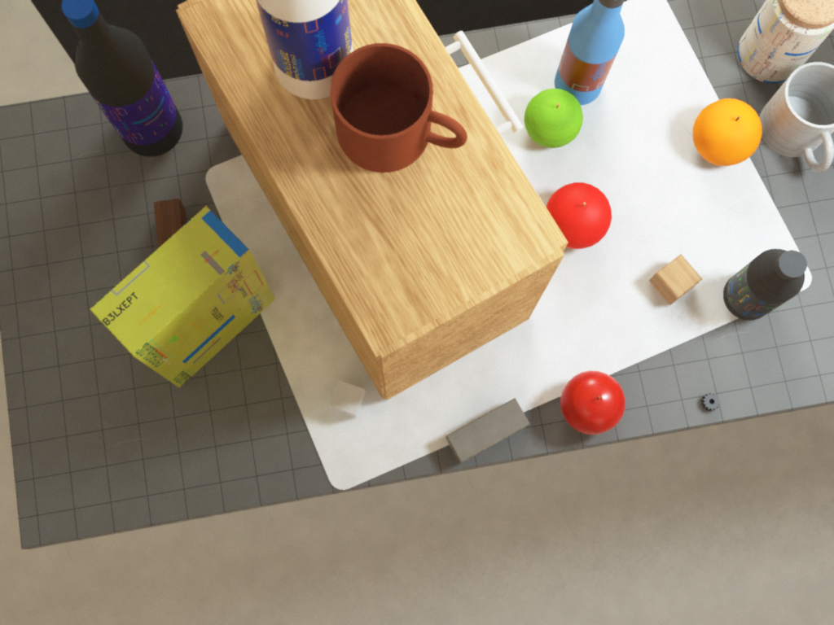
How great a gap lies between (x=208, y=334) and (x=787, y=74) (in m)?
0.762

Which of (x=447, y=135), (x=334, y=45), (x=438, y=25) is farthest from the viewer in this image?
(x=438, y=25)

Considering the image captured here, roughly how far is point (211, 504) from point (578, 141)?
0.617m

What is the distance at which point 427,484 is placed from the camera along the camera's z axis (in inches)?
78.45

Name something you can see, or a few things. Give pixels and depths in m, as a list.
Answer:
- block (487, 430): 1.187 m

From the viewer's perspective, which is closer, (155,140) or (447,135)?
(447,135)

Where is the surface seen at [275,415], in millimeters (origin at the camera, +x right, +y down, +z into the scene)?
(-163, 119, 1216)

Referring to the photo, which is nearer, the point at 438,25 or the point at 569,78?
the point at 569,78

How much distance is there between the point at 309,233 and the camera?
0.965 m

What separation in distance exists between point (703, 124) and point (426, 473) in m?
0.522

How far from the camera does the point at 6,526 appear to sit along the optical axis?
6.452 ft

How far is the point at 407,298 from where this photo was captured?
953 millimetres

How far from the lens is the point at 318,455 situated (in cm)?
120.7

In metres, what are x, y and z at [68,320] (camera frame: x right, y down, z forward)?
(-0.409, 0.009, 1.237)

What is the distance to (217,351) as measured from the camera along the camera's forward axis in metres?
1.225

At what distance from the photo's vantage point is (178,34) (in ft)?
6.058

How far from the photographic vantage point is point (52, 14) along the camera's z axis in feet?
5.614

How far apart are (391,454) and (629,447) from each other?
0.922 metres
